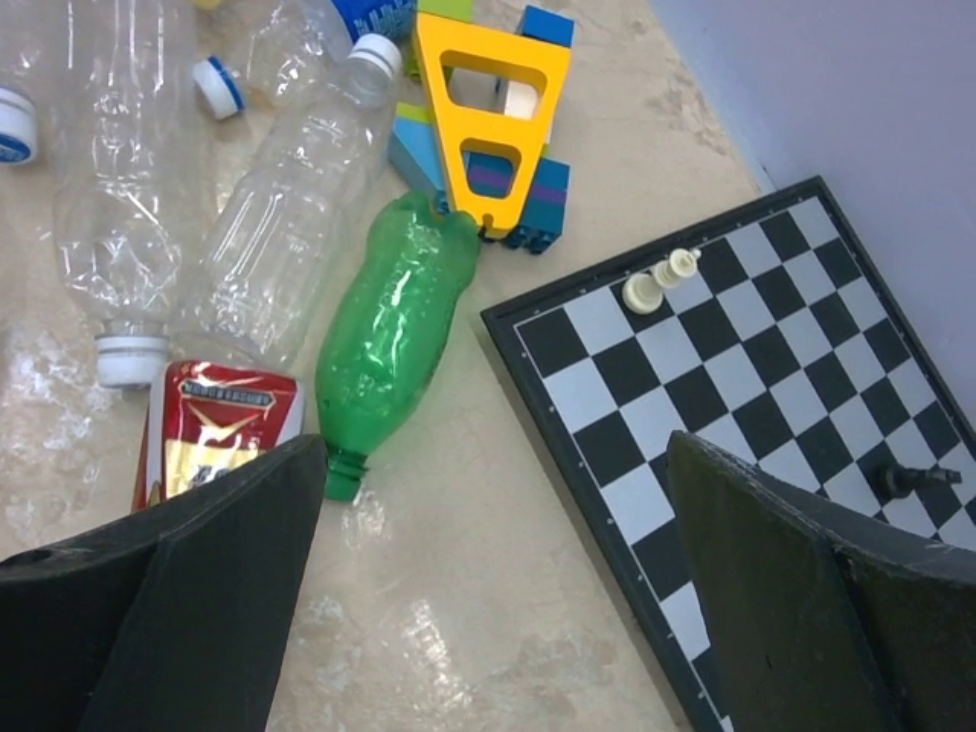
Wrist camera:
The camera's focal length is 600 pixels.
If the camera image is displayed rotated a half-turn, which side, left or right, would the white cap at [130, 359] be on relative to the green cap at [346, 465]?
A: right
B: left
A
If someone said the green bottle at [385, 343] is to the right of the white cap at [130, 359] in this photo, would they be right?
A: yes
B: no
A
